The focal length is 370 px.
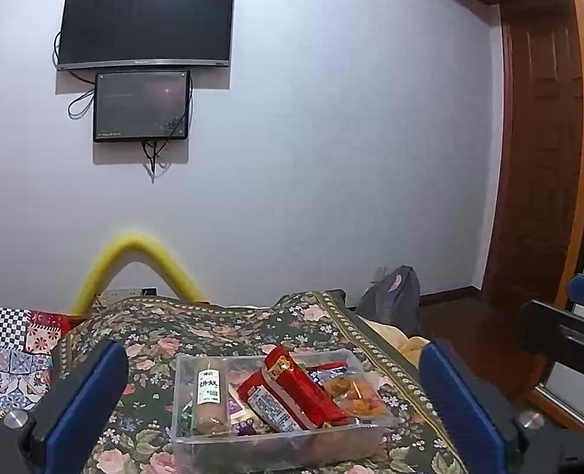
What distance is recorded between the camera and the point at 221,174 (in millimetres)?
1546

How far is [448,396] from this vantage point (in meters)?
0.10

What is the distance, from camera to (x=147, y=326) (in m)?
0.68

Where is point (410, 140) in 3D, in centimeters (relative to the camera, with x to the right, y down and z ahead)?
(64.1, -51.7, 184.0)

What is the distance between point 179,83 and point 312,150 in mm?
676

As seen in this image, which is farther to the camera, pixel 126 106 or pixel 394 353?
pixel 126 106

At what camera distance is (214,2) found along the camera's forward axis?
1.26 metres

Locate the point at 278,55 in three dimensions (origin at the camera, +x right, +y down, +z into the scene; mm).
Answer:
(-56, -814, 1489)

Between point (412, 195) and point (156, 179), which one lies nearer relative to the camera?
point (156, 179)

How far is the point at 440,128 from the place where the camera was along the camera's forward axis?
1893 millimetres

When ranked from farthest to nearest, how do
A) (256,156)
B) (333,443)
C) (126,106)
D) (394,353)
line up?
(256,156) > (126,106) > (394,353) > (333,443)

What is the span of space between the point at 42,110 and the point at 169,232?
792mm

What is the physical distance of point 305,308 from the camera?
2.732ft

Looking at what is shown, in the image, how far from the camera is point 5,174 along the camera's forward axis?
3.897 ft

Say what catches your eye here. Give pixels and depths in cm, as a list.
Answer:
- bin [282,441]: 35.2 cm

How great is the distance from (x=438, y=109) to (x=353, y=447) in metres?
1.92

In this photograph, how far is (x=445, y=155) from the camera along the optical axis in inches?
77.00

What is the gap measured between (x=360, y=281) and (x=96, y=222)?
4.484 feet
